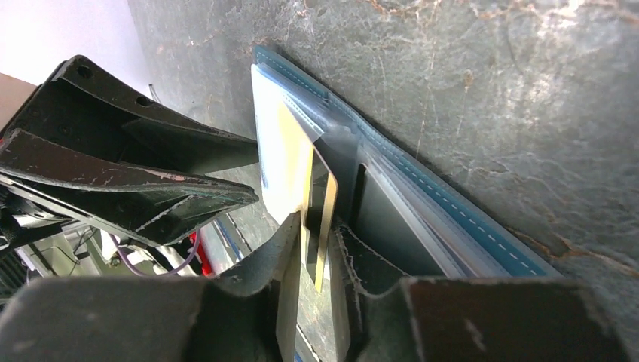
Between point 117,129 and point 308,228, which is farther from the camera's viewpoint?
point 117,129

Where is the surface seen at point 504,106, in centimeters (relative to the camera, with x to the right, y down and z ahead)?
(4.2, -1.7, 7.2)

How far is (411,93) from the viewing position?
94 millimetres

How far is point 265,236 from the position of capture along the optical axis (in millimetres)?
295

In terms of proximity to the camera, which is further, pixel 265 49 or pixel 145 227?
pixel 145 227

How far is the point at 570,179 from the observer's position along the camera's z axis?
0.065m

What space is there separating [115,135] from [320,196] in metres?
0.153

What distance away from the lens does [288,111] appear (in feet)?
0.425

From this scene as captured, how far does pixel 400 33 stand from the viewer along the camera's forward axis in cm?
9.0

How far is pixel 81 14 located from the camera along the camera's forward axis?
648mm

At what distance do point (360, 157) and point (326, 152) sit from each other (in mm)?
12

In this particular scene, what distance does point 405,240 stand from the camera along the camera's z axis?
0.326ft

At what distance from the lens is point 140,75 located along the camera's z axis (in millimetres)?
762

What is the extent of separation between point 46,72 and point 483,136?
2.853 feet

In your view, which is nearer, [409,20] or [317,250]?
[409,20]

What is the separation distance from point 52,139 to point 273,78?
13.2 cm

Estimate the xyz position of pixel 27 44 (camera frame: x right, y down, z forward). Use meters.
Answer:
(-0.566, -0.269, 0.631)
